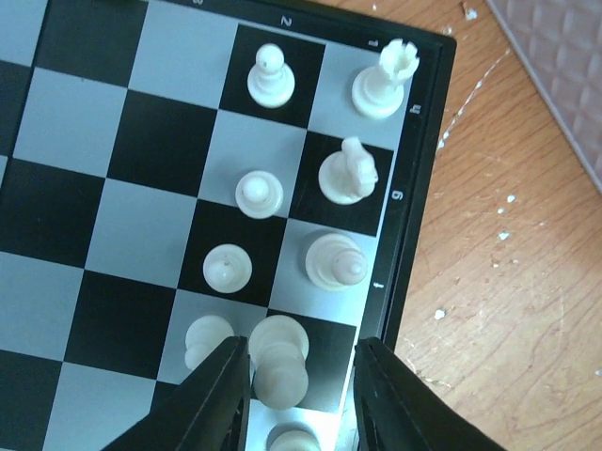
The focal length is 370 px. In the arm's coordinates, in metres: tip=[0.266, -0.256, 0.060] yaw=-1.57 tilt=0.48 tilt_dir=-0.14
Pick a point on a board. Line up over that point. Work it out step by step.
Board: pixel (134, 129)
Going straight down, the gripper lands at: (299, 345)
Offset right in the image ≈ -0.056 m
Offset up in the image ≈ 0.070 m
Image right, in the arm's axes = (cos(yaw), sin(yaw)) = (cos(-1.57), sin(-1.57)) = (0.001, -1.000)
Image up, in the arm's axes = (-sin(yaw), cos(yaw)) = (1.000, 0.001)
Move = offset right × image right + offset up × image up = -0.056 × (0.001, -1.000) + 0.070 × (1.000, 0.001) = (0.070, 0.056) m
New position = tip + move = (0.266, -0.256) + (0.070, 0.056) = (0.336, -0.200) m
Distance to move = √(0.070² + 0.056²) = 0.090 m
Already lined up (within 0.02 m)? 0.090 ≥ 0.02, so no
